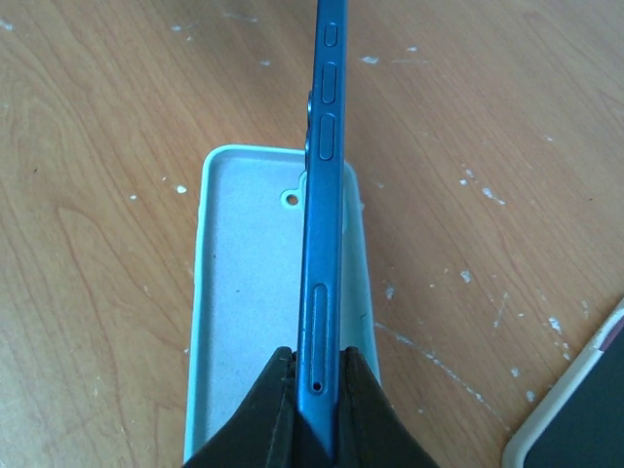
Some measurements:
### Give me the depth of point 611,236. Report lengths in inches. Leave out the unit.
9.5

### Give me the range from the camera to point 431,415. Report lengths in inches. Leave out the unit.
6.6

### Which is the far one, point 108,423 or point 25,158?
point 25,158

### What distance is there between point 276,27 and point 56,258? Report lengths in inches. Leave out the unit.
7.2

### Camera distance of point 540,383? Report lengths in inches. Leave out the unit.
7.4

